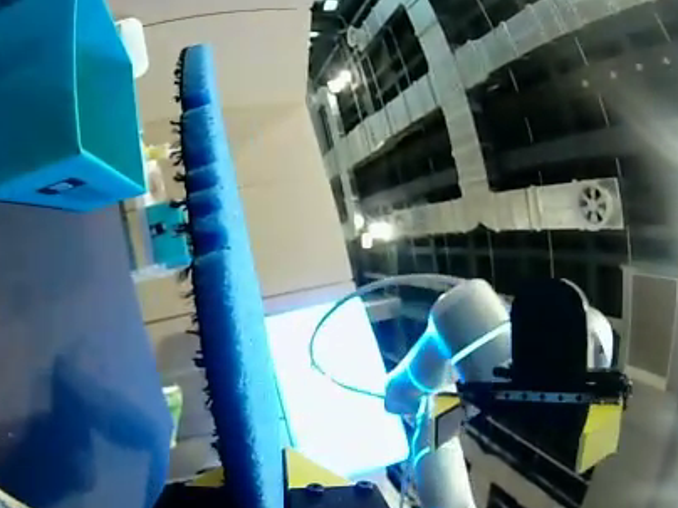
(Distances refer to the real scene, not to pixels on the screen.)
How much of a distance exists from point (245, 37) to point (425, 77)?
12.013ft

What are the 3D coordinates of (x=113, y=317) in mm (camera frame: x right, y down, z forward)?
(-471, 122, 629)

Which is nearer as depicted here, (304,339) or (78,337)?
(78,337)

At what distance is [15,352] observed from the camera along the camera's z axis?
254mm

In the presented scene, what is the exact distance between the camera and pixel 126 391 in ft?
1.953

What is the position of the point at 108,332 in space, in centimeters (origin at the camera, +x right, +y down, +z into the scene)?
(-44.6, 14.2, 57.3)

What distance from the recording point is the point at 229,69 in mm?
2257

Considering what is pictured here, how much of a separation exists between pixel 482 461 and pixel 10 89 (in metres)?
6.823

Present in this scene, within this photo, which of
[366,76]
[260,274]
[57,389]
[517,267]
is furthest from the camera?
[366,76]

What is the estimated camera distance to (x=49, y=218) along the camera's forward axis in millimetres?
404

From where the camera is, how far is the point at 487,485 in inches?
196.83

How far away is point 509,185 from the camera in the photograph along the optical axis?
441.0 centimetres

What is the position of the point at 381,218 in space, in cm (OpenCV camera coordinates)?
(83.1, -68.6, 681.6)

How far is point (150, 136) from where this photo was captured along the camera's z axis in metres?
2.278

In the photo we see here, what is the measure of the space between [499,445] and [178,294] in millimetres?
5549

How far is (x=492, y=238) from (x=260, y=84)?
3997 mm

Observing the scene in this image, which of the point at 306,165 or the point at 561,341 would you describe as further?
the point at 306,165

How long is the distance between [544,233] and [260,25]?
4135 millimetres

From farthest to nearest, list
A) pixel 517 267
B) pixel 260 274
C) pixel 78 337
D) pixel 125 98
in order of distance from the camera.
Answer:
pixel 517 267
pixel 260 274
pixel 125 98
pixel 78 337

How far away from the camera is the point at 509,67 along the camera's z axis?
375.1 centimetres

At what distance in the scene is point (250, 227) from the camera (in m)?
2.366

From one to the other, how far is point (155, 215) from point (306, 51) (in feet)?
5.667

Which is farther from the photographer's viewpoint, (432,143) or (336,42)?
(336,42)
